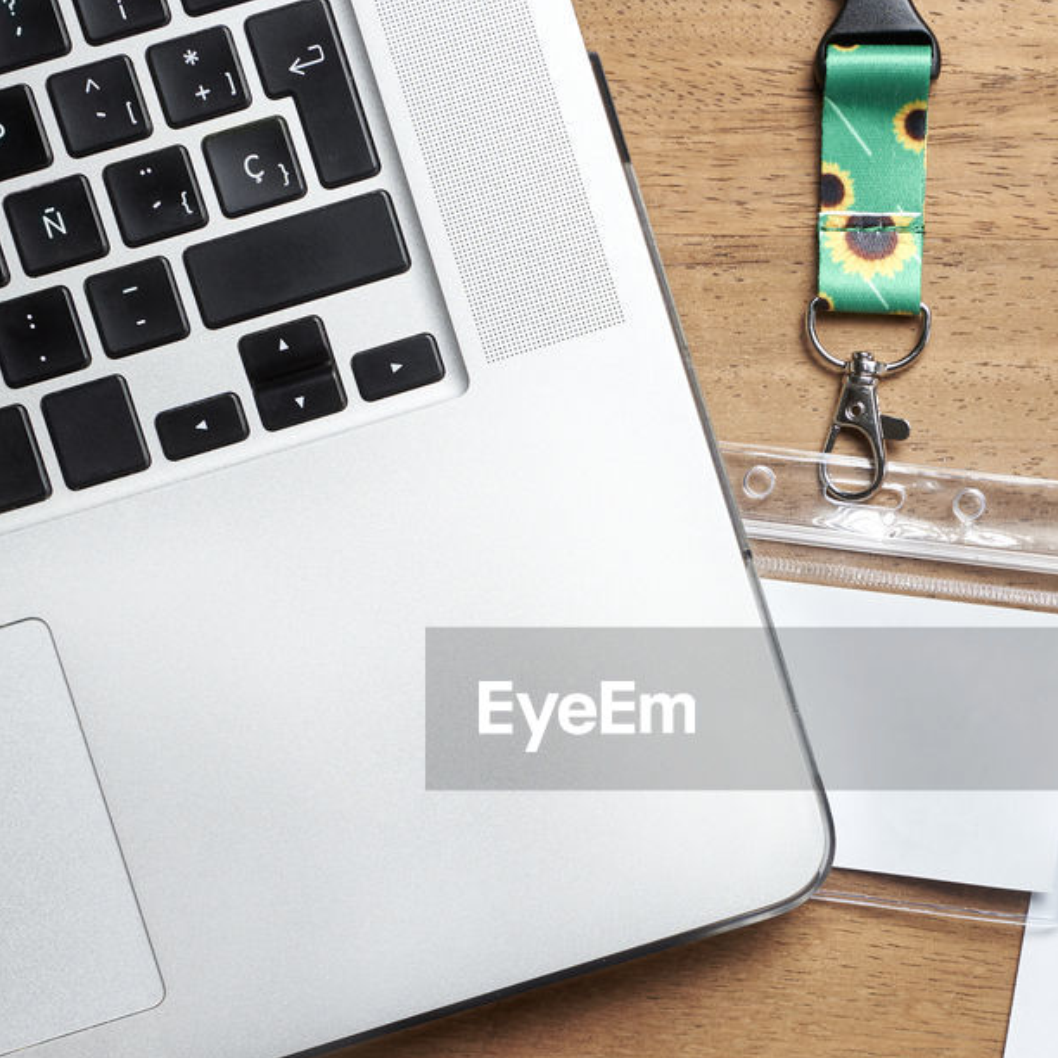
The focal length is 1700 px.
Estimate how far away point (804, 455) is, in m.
0.34
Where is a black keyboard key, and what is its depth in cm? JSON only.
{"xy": [296, 260], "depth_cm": 28.3}
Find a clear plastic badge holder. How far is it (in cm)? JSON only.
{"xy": [939, 671], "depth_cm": 33.8}
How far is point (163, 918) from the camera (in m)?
0.29
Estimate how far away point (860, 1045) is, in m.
0.33
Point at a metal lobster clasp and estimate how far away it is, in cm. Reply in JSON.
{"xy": [865, 403], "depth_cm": 33.5}
